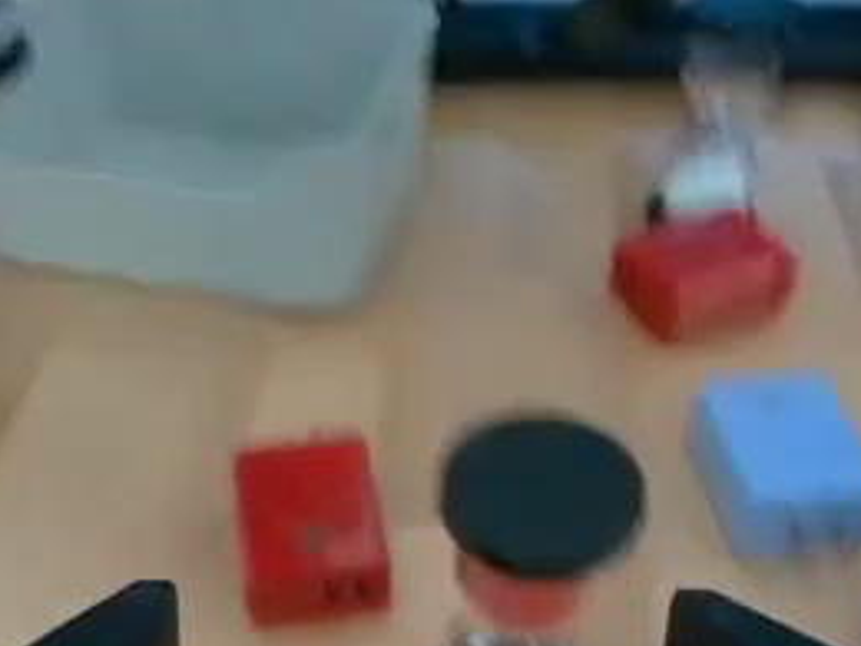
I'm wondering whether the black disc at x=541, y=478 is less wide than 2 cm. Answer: Nope
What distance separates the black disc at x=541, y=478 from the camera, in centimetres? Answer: From the lens, the black disc at x=541, y=478 is about 24.3 cm away.
